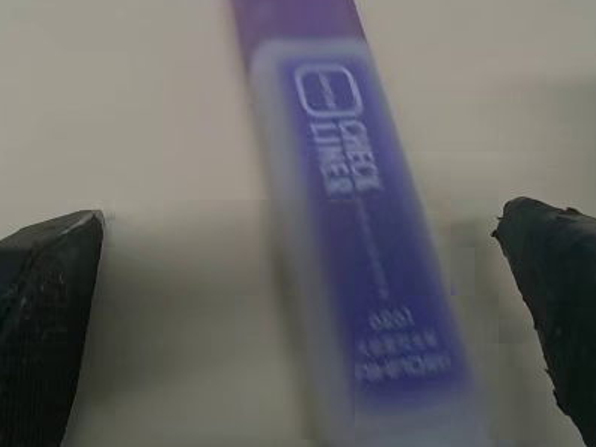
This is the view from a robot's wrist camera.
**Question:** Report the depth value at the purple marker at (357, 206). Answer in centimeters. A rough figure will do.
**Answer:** 10 centimeters.

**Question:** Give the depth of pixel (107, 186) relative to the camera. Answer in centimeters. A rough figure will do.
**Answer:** 10 centimeters.

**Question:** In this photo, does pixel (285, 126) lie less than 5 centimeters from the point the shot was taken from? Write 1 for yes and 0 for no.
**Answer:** 0

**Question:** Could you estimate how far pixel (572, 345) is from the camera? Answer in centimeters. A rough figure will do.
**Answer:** 8 centimeters.

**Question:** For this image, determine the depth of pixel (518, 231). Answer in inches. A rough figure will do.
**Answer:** 4 inches.

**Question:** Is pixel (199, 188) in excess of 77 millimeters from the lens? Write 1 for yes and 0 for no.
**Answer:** 1

